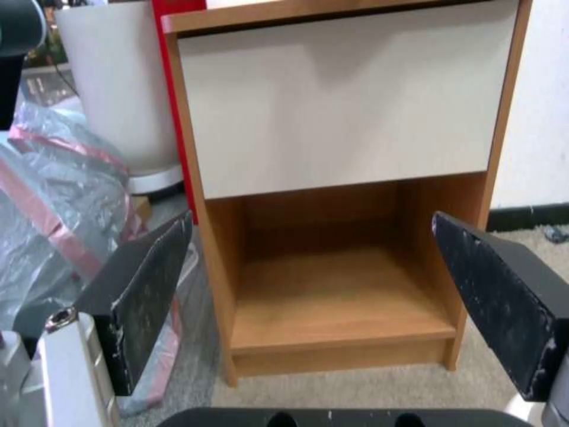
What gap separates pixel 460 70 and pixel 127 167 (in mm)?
936

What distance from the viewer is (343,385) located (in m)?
0.493

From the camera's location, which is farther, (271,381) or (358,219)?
(358,219)

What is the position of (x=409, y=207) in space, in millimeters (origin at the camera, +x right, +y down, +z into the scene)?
(274, -7, 634)

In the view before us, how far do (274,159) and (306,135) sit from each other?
4.5 centimetres

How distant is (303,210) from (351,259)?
0.164 metres

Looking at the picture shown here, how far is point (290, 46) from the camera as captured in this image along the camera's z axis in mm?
306

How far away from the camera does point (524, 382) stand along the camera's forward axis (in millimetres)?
75

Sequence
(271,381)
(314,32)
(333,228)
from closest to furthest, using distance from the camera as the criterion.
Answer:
(314,32) → (271,381) → (333,228)

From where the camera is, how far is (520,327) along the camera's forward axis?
7.7 centimetres

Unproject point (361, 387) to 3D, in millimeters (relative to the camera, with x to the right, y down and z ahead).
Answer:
(130, 222, 487)

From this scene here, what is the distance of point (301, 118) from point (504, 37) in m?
0.223

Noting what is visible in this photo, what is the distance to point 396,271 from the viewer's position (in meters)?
0.581

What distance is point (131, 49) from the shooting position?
834mm

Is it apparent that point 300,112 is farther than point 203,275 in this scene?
No

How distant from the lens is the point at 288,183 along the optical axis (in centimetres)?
36.4

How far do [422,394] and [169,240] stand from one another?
50.7 centimetres

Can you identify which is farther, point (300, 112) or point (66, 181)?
point (66, 181)

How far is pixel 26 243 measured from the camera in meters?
0.452

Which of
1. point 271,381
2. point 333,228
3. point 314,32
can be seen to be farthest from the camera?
point 333,228

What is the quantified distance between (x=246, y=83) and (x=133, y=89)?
0.708 metres

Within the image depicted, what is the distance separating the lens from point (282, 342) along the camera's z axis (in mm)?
478

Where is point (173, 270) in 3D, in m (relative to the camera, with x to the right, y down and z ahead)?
(-0.040, 0.016, 0.105)
